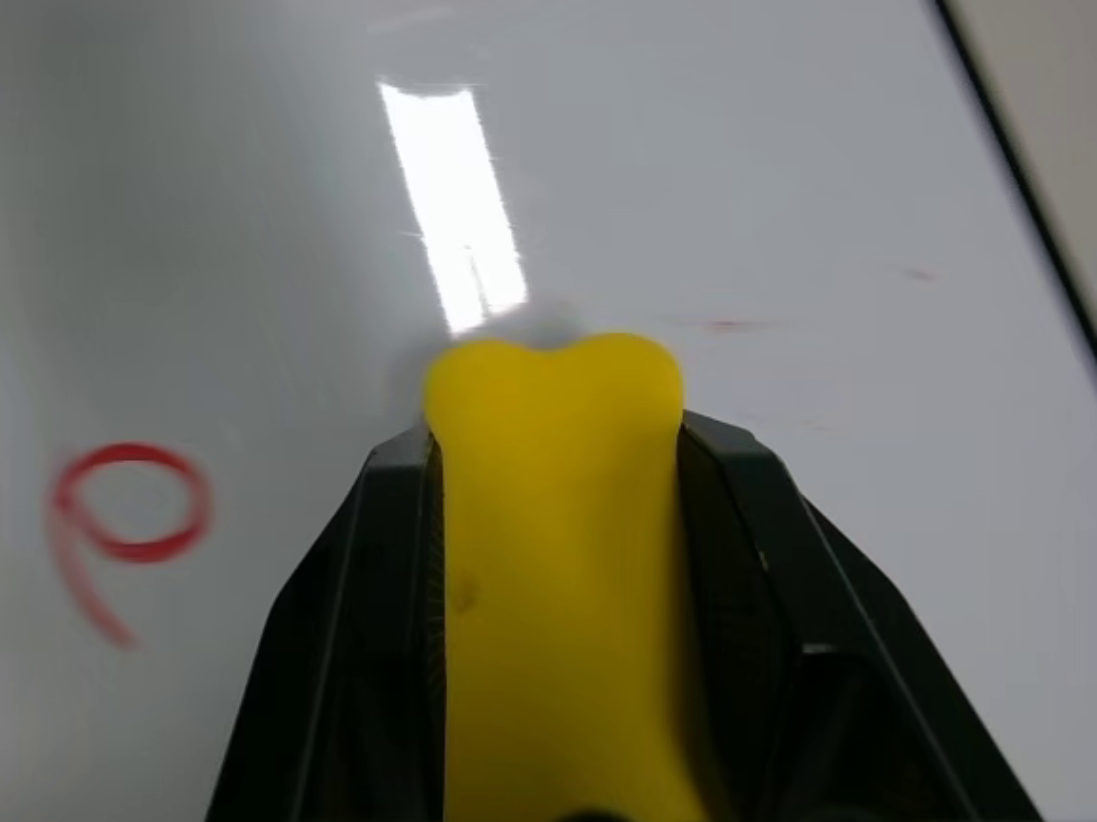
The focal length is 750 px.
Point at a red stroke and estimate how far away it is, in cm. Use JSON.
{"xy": [73, 520], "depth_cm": 10.4}
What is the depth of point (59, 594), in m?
0.103
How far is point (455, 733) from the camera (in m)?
0.076
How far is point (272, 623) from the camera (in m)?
0.065
